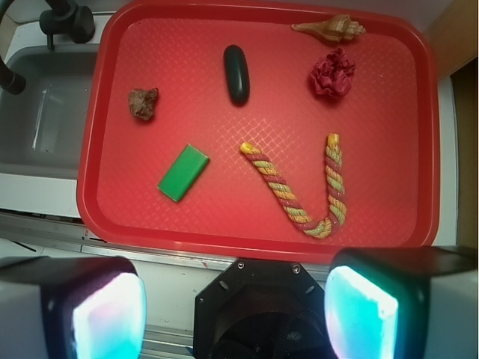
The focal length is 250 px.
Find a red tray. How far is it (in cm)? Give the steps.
Location: (165, 45)
Opposite edges: (87, 115), (438, 145)
Size in the image = √((438 - 87)² + (145 - 115)²) = 352 px
Real size ≈ 41.6 cm
Depth = focal length × real size / size in the image = 250 × 41.6 / 352 = 29.5 cm
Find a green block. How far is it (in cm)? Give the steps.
Location: (191, 161)
Opposite edges: (167, 194), (199, 151)
Size in the image = √((199 - 167)² + (194 - 151)²) = 54 px
Real size ≈ 6.0 cm
Depth = focal length × real size / size in the image = 250 × 6.0 / 54 = 27.8 cm
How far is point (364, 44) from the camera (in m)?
0.297
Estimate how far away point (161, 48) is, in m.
0.308
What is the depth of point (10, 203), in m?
0.303
